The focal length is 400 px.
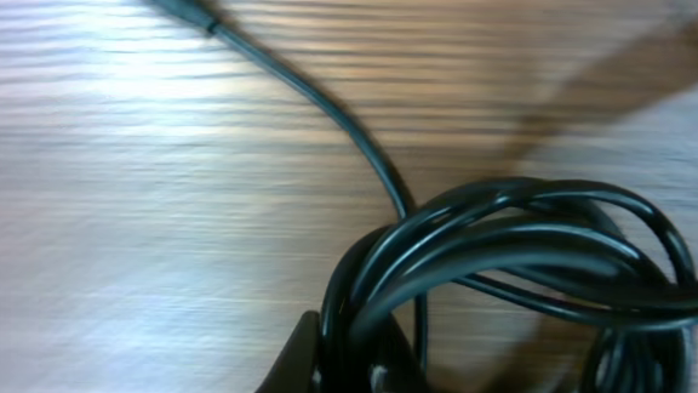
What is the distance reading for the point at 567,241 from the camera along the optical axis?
0.289ft

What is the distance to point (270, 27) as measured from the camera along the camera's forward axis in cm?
9.5

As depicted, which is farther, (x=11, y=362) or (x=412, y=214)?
(x=11, y=362)

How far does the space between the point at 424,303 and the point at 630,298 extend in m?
0.047

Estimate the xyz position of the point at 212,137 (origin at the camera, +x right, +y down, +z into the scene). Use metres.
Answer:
(-0.036, -0.015, 0.103)

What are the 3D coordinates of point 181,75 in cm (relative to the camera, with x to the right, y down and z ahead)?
(-4.3, -3.1, 10.0)

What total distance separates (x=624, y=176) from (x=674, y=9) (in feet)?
0.130

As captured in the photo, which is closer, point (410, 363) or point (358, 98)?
point (410, 363)

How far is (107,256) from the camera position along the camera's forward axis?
0.114 m

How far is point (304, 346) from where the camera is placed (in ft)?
0.245

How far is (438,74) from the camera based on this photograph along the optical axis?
0.315 feet

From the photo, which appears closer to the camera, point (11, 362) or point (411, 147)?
point (411, 147)

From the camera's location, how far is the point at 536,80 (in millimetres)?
95

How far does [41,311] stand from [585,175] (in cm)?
16.2

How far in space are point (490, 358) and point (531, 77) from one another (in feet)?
0.258

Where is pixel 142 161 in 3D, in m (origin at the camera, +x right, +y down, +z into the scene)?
(-0.056, -0.009, 0.106)

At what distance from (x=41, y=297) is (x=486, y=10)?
0.149 meters

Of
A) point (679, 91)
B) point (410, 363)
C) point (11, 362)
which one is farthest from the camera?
point (11, 362)

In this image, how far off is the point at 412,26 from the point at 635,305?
0.262 ft

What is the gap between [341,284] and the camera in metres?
0.100

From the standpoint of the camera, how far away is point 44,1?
0.097m

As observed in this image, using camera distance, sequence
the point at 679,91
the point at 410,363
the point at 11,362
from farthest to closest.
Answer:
the point at 11,362 → the point at 679,91 → the point at 410,363

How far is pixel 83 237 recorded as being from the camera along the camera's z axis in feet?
0.370
